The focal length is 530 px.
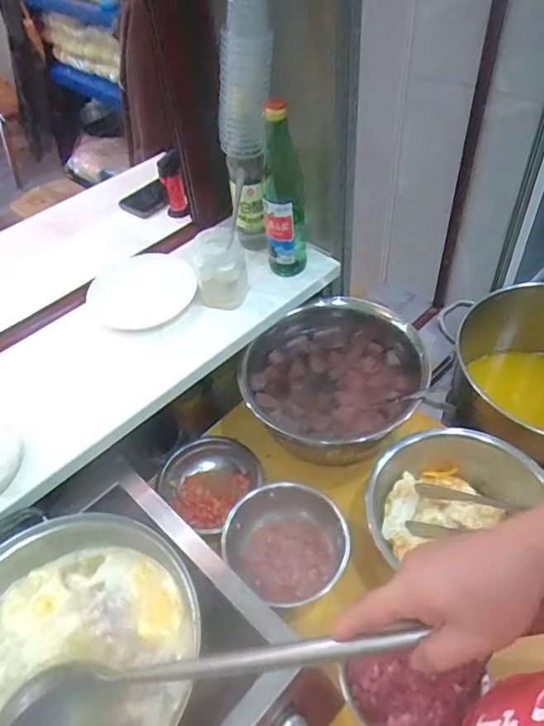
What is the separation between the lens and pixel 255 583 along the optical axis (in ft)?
2.42

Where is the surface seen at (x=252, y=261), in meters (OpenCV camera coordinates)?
(-0.032, -0.166, 0.864)

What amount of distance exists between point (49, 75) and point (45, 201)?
20.28 inches

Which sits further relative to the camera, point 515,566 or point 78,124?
point 78,124

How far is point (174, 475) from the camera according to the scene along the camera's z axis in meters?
0.84

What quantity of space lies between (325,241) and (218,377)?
32.8cm

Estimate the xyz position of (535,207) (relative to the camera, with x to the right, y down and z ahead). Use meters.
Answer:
(1.041, -0.616, 2.078)

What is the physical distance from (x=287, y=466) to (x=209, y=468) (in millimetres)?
130

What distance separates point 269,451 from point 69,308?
40.2 centimetres

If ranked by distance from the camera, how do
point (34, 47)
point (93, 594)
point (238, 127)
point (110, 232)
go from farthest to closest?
point (34, 47), point (110, 232), point (238, 127), point (93, 594)

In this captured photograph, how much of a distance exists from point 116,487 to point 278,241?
0.43 m

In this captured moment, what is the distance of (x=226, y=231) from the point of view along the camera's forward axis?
30.33 inches

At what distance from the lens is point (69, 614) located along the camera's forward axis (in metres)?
0.56

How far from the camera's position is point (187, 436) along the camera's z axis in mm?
1002

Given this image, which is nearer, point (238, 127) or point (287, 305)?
point (238, 127)

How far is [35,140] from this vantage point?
255.0 cm

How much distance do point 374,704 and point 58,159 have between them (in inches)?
103.32

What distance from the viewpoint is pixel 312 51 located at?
26.64 inches

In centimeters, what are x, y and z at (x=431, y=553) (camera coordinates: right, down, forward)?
(11.9, 14.1, 39.0)

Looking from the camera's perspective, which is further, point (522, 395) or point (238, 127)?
point (522, 395)

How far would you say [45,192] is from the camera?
7.604ft

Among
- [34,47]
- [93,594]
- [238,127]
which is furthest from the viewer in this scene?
[34,47]

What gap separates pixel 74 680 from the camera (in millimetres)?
484
